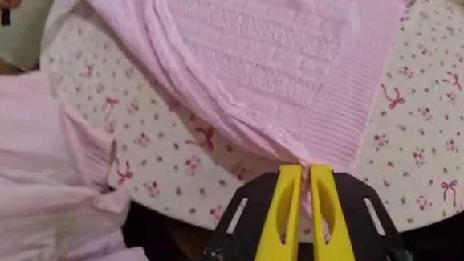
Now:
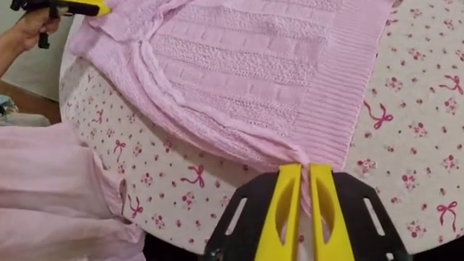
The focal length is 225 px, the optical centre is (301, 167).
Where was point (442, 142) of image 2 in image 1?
[445, 127]
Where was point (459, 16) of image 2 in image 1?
[459, 25]
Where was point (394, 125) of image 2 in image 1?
[406, 107]
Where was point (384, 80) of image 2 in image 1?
[397, 67]
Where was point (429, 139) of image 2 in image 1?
[434, 123]
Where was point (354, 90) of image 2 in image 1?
[373, 71]
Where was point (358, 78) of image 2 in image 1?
[376, 61]
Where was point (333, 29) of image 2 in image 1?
[355, 15]
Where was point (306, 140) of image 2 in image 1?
[328, 110]
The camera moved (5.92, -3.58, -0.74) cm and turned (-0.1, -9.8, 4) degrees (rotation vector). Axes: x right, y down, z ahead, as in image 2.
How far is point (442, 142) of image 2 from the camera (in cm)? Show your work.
In image 1: (445, 127)
Lens distortion: too large to triangulate
Depth by eye ≈ 22.0 cm
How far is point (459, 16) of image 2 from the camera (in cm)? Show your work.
In image 1: (459, 25)
Lens distortion: too large to triangulate
Depth by eye ≈ 23.4 cm
